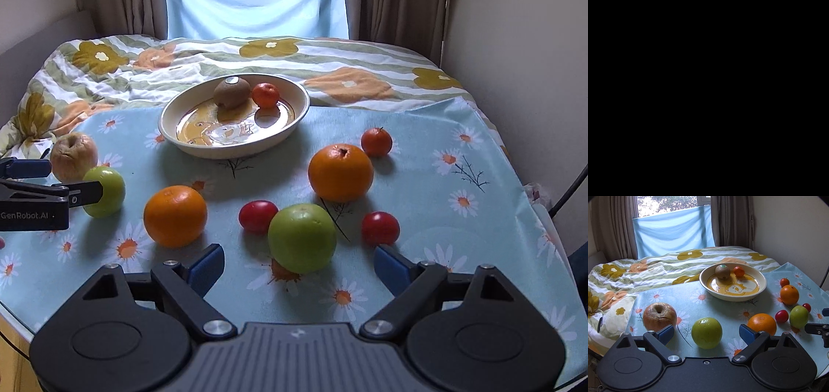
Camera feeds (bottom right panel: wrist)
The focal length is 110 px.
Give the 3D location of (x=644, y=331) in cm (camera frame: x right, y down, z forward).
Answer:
(-14.7, 7.2, 23.1)

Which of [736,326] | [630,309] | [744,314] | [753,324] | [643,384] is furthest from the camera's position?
[630,309]

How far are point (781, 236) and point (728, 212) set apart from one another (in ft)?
2.420

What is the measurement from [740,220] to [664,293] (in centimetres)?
149.1

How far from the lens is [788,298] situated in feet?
0.784

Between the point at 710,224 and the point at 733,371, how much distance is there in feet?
5.493

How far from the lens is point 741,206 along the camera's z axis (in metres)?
1.055

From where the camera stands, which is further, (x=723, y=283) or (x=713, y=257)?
(x=713, y=257)

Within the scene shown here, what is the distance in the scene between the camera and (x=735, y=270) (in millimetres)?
350

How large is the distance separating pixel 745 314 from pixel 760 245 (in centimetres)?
136.8

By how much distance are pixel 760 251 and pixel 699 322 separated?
1.467m

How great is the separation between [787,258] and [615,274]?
1733 millimetres

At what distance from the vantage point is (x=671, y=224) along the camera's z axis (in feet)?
4.006

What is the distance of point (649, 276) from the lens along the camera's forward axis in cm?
85.6

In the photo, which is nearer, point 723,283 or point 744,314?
point 744,314

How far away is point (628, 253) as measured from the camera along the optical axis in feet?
3.907

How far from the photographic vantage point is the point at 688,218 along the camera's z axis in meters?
1.216

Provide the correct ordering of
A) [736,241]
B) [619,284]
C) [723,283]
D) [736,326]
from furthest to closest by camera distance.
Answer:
1. [736,241]
2. [619,284]
3. [723,283]
4. [736,326]

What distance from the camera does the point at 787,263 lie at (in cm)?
44.1

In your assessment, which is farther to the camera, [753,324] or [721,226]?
[721,226]

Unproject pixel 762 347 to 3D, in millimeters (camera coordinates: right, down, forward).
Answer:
(45, 38, 76)

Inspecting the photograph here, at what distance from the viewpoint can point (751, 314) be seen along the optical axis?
0.248 metres

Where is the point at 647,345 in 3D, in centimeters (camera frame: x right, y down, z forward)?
(-5.1, 3.9, 8.1)
